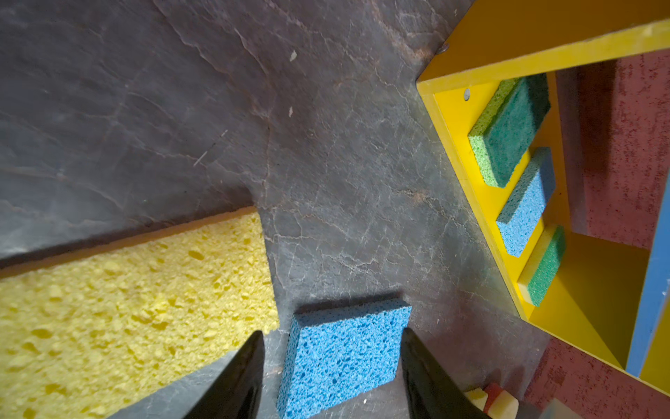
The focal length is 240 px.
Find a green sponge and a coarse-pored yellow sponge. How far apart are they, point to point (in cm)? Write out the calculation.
Green sponge: pixel (501, 136), depth ≈ 22.2 cm
Coarse-pored yellow sponge: pixel (115, 320), depth ≈ 10.7 cm
Difference in the image plane ≈ 28.1 cm
Depth difference = 22.2 − 10.7 = 11.5 cm
Total distance = √(difference in the image plane² + depth difference²) = √(28.1² + 11.5²) = 30.4 cm
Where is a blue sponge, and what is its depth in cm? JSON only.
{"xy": [343, 351], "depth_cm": 19.5}
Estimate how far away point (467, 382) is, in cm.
38.5
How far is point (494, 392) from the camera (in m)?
0.424
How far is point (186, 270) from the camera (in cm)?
11.9
